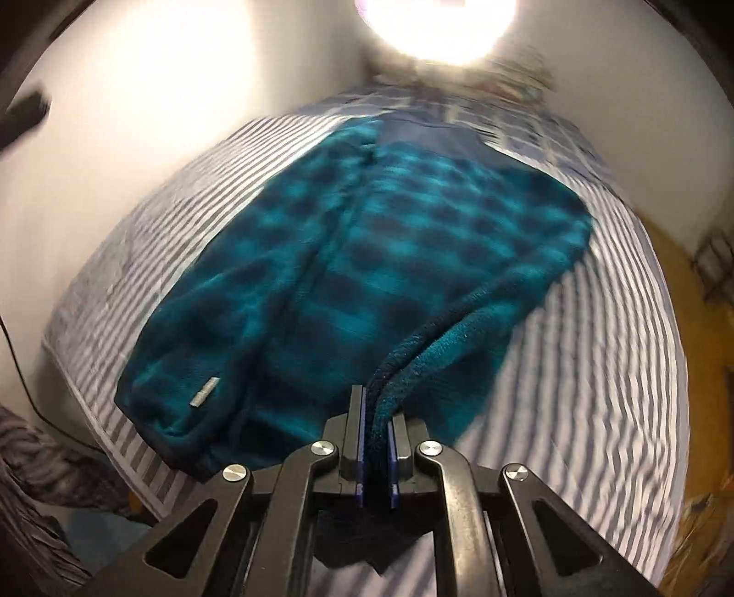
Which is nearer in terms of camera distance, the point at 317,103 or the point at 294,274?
the point at 294,274

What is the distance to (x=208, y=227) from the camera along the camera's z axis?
1.032 ft

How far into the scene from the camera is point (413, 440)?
8.4cm

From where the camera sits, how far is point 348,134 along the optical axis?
1.189 feet

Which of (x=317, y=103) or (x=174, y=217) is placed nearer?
(x=174, y=217)

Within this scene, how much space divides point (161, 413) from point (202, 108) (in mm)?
644

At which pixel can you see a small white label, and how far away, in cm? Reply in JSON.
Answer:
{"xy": [205, 391], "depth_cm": 18.4}

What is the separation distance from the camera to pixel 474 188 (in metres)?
0.341

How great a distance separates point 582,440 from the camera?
0.578 feet

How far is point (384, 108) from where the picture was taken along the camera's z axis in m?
0.628

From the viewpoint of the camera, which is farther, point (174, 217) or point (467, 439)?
point (174, 217)

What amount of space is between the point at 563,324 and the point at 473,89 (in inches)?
41.96

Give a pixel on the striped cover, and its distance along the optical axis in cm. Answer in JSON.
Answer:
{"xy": [597, 367], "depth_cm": 21.2}

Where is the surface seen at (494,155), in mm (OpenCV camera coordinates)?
(227, -286, 409)

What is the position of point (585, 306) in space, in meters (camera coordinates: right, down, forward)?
(0.244, -0.011, 0.248)

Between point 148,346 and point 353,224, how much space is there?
236mm

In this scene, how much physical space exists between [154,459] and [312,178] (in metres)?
0.342

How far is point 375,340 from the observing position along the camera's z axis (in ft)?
0.712

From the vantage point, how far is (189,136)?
1.460ft
